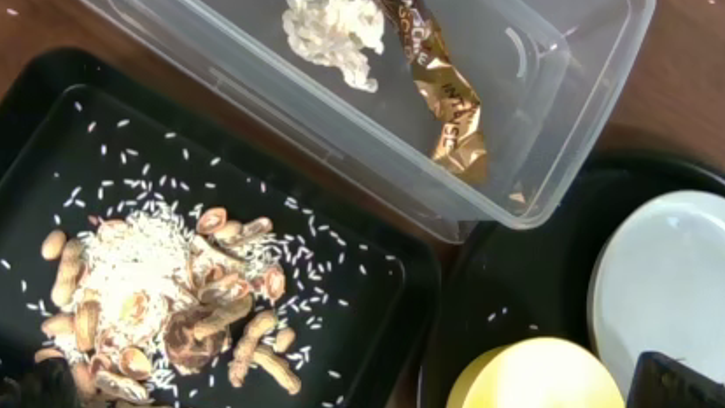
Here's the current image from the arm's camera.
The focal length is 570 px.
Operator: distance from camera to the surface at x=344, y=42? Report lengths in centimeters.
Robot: 36.0 cm
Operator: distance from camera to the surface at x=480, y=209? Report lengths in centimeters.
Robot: 29.9 cm
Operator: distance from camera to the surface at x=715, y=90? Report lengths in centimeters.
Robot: 48.5 cm
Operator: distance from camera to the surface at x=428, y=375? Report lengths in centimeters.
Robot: 37.3 cm
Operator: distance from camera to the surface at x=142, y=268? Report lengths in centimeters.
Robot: 34.0 cm
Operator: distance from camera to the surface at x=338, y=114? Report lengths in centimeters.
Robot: 29.0 cm
